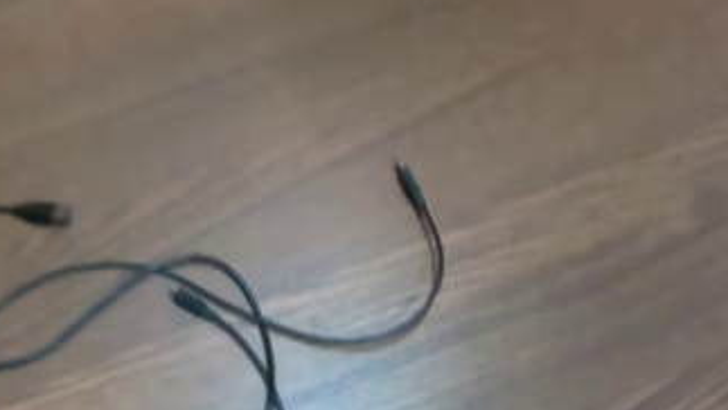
From the viewpoint of this photo, the surface at <75, 122> is 58.8 cm away.
Measured from the camera, the farther of the surface at <476, 5> and the surface at <107, 163> is the surface at <476, 5>.
Between the surface at <465, 293> and the surface at <501, 91>, the lens is nearest to the surface at <465, 293>.
The surface at <48, 68> has a depth from the camera of 61.2 cm.
